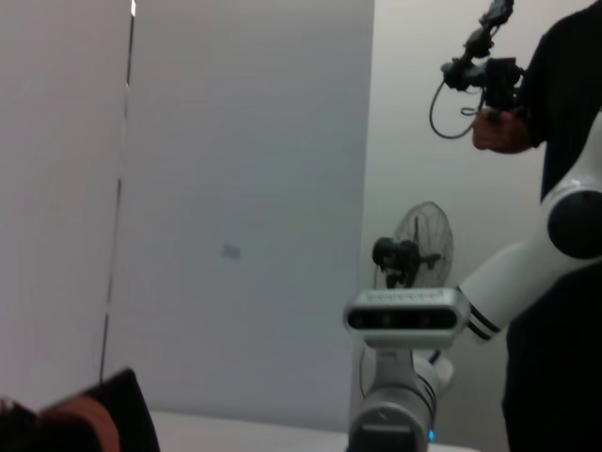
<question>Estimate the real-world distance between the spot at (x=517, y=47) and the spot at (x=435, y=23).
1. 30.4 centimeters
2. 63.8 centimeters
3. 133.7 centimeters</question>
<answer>1</answer>
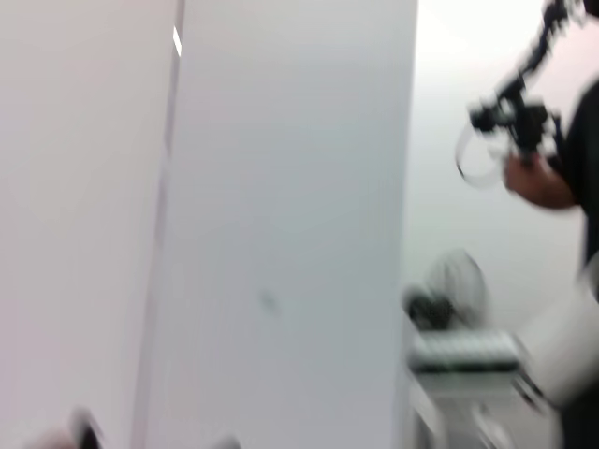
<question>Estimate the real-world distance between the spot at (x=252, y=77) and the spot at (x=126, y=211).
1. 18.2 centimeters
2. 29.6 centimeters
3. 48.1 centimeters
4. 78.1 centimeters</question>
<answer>2</answer>
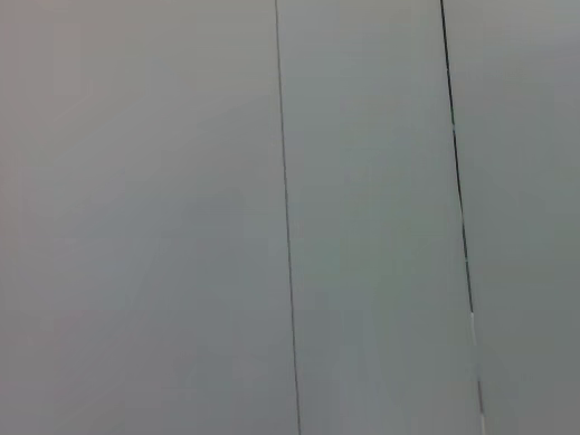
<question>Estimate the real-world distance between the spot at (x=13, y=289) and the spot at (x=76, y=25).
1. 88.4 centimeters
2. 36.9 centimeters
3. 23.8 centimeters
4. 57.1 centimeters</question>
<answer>3</answer>
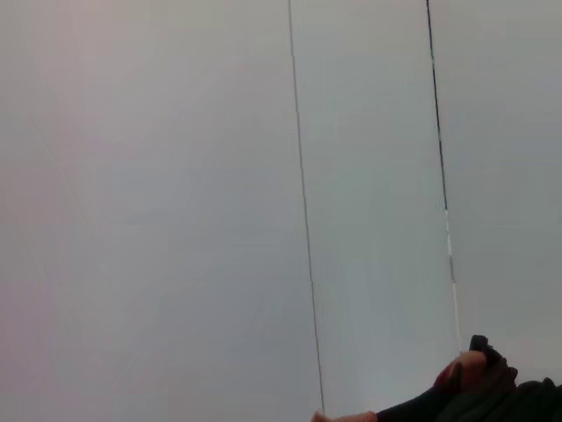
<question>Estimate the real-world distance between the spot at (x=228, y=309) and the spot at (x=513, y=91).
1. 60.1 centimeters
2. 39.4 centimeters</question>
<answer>1</answer>
